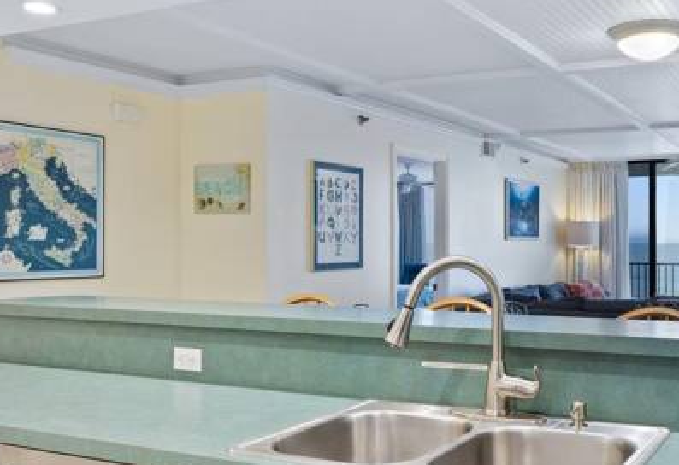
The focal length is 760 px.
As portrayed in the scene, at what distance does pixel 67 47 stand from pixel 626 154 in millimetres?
6199

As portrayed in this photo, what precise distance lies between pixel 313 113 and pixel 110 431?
146 inches

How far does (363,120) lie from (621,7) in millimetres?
2735

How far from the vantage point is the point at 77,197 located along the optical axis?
4.72 metres

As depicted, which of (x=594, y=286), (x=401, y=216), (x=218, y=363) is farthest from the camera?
(x=594, y=286)

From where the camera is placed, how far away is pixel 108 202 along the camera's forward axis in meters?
4.89

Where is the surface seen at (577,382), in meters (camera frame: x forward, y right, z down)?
(1.75, 0.57, 0.36)

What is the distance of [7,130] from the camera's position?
4.41 m

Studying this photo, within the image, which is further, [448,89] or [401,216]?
[401,216]

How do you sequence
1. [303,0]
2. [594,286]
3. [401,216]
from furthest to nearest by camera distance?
[594,286] > [401,216] > [303,0]

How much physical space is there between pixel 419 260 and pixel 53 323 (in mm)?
4563

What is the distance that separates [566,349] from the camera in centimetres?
176

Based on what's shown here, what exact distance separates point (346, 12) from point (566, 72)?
5.03ft

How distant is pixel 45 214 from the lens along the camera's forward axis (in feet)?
15.0

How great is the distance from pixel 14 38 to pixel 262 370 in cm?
282

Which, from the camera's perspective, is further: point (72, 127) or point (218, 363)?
point (72, 127)

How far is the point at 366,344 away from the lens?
211 centimetres

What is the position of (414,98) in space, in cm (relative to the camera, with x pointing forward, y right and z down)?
(558, 58, -98)

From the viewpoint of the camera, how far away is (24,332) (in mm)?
2949

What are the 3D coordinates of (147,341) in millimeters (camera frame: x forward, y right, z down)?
(2594, -571, 344)

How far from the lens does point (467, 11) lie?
133 inches

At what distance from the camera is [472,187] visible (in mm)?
7293

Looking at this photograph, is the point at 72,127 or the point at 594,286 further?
the point at 594,286
